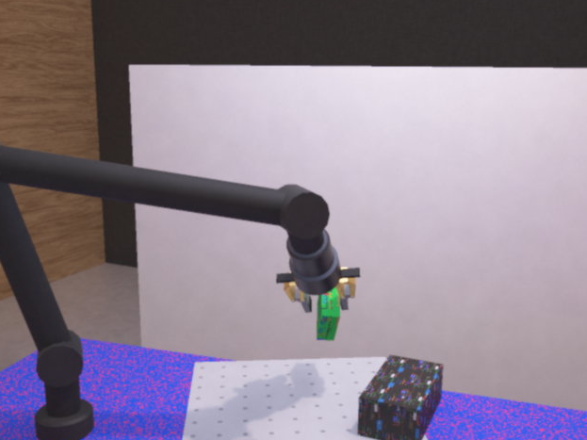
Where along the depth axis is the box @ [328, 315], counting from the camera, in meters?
1.01 m
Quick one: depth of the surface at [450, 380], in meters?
1.41 m
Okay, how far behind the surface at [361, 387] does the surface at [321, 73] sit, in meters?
0.26 m
